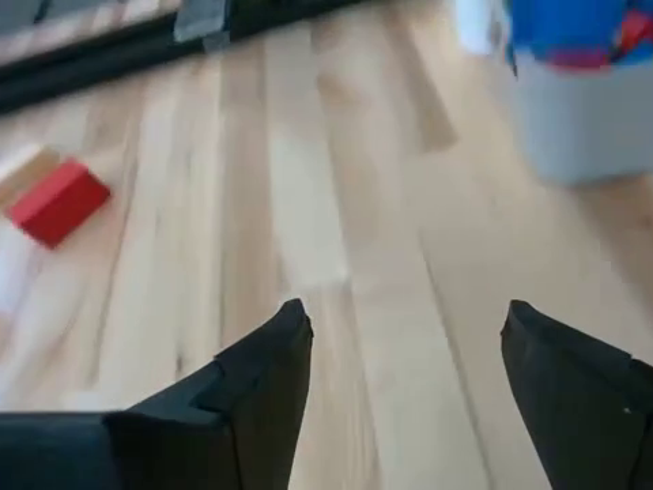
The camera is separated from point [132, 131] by 40.0 cm.
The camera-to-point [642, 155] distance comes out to 21.8 cm.
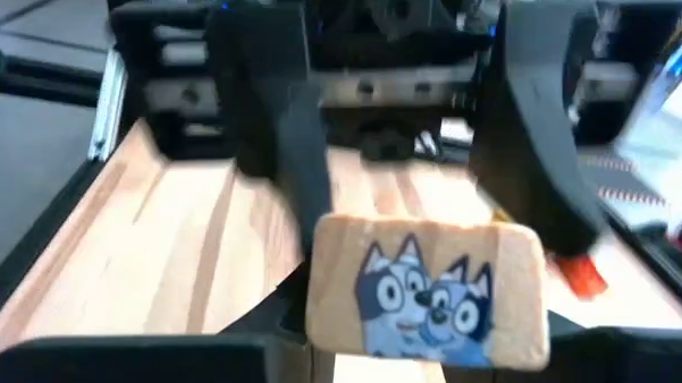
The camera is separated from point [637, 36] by 12.5 cm.
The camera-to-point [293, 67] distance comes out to 11.4 cm.
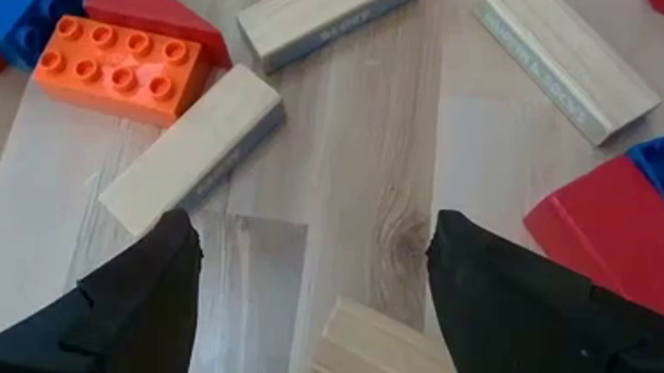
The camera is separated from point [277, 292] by 20.9 cm.
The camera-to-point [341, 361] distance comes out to 19.4 cm.
